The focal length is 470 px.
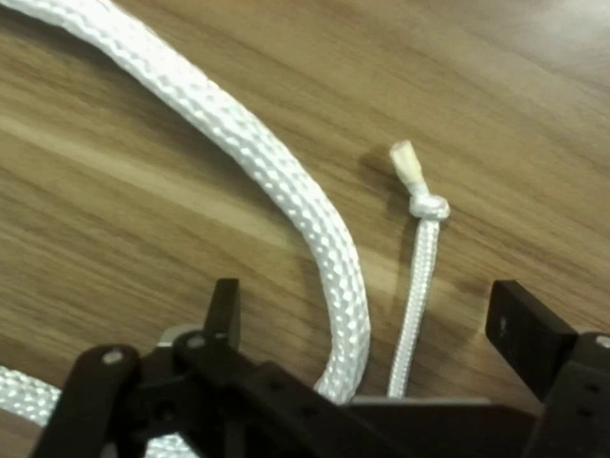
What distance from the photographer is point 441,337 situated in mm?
176

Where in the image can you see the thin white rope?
(422,270)

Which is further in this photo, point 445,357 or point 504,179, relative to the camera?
point 445,357

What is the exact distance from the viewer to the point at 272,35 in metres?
0.141

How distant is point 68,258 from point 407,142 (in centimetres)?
12.1

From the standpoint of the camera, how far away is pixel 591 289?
172 millimetres

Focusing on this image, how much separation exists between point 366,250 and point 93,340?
106 mm

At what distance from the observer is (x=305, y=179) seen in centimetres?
14.9

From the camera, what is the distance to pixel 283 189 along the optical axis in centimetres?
14.7

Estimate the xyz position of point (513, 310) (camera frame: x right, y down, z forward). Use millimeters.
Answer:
(64, 25, 149)

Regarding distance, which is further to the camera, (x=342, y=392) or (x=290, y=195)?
(x=342, y=392)

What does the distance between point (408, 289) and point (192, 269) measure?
0.077 m

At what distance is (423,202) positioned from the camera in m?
0.151

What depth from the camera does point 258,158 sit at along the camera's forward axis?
143 mm

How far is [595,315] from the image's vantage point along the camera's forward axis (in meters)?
0.175

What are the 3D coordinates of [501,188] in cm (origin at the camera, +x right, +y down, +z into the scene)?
(6.5, -1.3, 15.9)

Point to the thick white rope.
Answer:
(276, 168)

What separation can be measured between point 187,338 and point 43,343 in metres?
0.091
